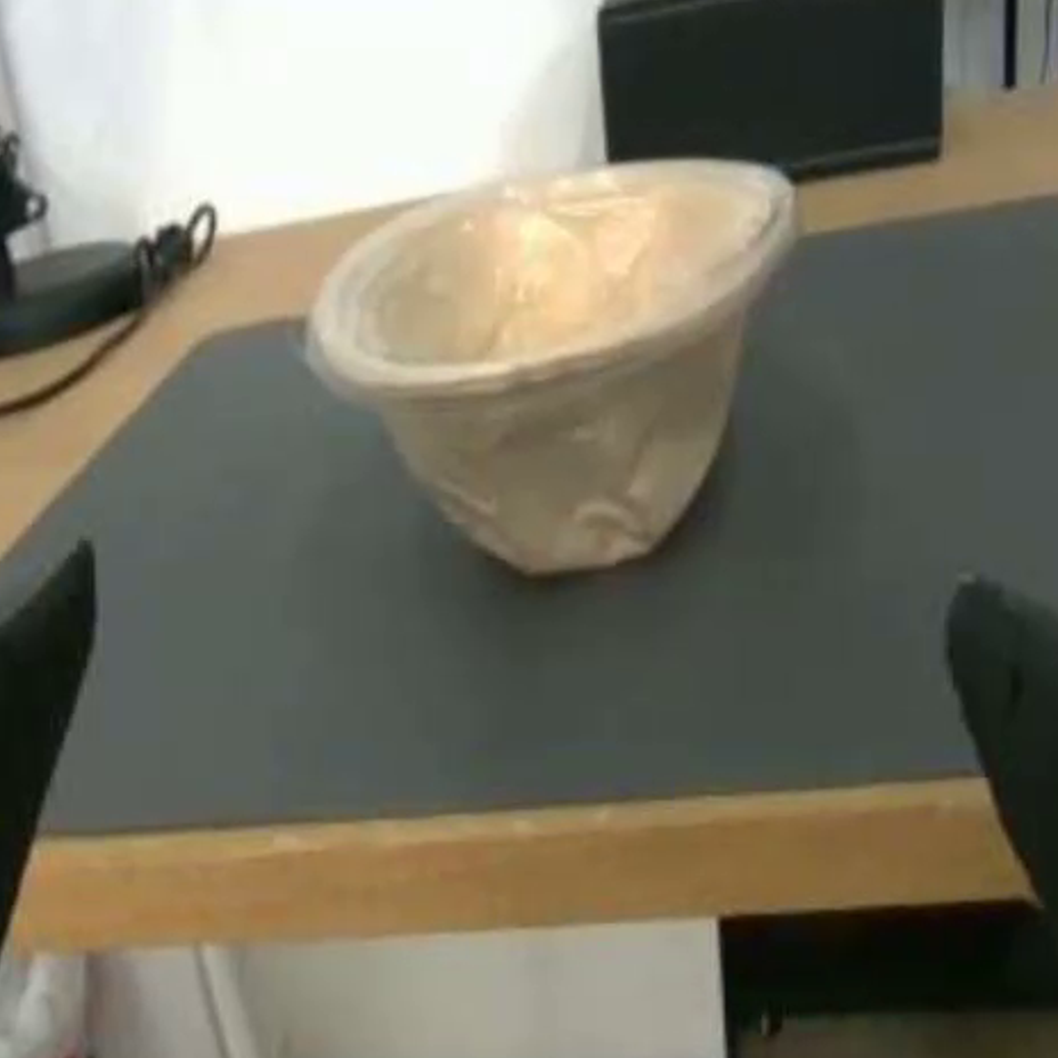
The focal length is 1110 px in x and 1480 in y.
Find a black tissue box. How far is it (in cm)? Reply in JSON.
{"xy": [801, 69], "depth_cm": 65.5}
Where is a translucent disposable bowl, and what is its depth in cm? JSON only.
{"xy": [475, 290], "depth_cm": 41.7}
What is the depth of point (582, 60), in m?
0.816
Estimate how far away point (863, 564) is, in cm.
32.5
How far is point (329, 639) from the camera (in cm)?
35.3
